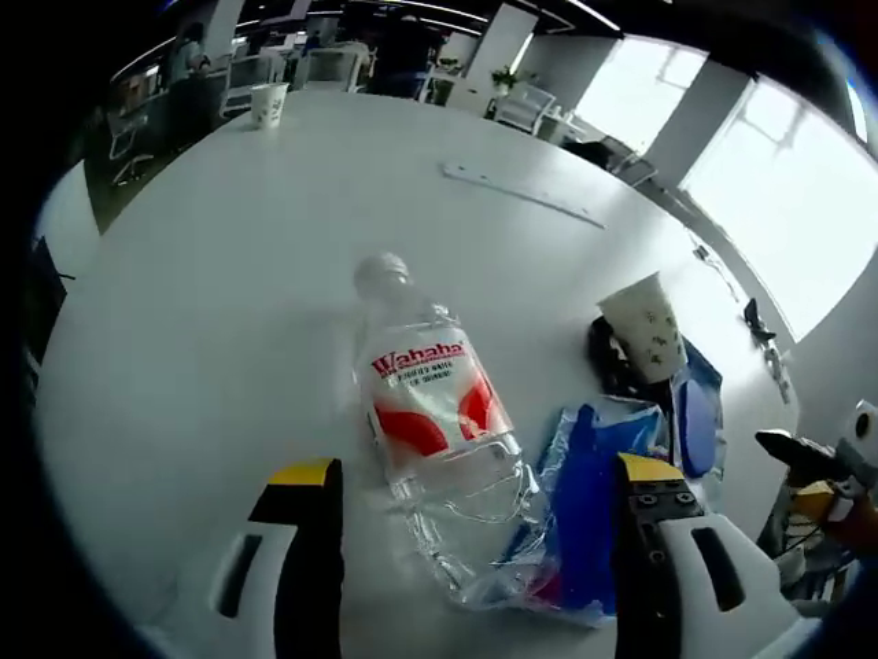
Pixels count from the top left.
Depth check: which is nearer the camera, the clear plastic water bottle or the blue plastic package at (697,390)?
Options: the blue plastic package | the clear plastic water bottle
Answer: the clear plastic water bottle
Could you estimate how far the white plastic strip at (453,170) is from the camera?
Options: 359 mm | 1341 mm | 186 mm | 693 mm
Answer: 359 mm
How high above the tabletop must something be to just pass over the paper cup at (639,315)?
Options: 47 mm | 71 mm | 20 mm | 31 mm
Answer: 71 mm
